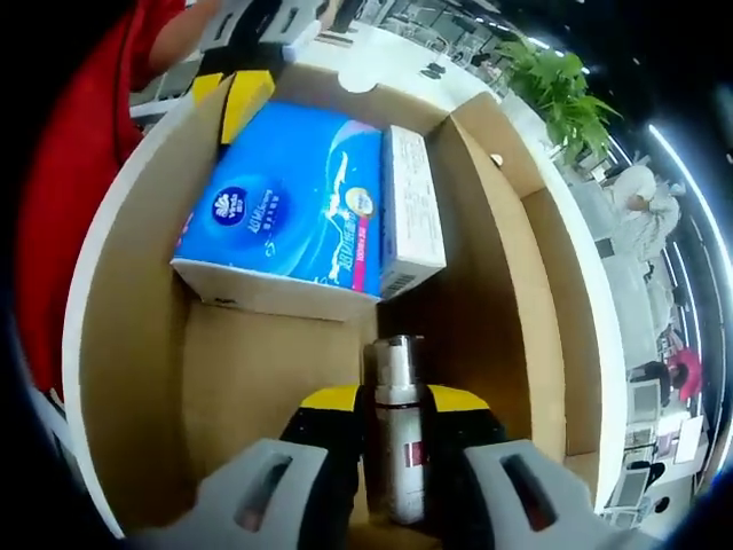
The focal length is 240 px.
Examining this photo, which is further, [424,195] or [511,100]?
[511,100]

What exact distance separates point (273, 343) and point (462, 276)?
4.33 inches

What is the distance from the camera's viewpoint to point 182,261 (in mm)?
70

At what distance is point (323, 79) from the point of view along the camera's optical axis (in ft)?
0.378

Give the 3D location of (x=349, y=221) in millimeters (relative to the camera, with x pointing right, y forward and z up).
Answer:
(-16, 107, 26)

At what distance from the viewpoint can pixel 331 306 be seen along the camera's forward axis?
0.116 meters

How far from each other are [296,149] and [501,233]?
115mm

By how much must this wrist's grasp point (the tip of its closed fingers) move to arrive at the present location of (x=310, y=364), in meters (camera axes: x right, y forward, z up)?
(-0.055, 0.002, 0.006)

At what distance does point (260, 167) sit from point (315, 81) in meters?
0.082

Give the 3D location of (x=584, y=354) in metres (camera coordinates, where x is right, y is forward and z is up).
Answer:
(0.184, 0.159, -0.069)

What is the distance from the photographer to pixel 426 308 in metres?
0.136

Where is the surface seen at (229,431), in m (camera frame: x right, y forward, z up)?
(-0.086, 0.092, -0.083)

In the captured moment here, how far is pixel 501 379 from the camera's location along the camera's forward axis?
0.089 metres

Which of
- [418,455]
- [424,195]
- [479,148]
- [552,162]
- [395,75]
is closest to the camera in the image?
[418,455]

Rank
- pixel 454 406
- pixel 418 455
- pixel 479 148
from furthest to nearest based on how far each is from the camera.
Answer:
pixel 479 148, pixel 418 455, pixel 454 406

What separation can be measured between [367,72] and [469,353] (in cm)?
49.4

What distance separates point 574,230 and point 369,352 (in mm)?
707

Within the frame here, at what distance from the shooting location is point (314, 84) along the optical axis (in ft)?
0.383

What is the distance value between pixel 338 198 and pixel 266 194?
34mm

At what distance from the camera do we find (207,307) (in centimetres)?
11.2

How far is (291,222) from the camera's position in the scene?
0.093 meters

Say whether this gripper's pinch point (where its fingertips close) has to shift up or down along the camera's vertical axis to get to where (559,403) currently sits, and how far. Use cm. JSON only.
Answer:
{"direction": "down", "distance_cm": 5.2}

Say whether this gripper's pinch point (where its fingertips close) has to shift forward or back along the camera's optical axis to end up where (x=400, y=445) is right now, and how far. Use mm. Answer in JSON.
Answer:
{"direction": "back", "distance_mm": 23}

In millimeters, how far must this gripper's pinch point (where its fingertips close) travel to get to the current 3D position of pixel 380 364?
16

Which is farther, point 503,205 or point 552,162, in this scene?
point 552,162

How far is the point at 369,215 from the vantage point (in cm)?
11.5
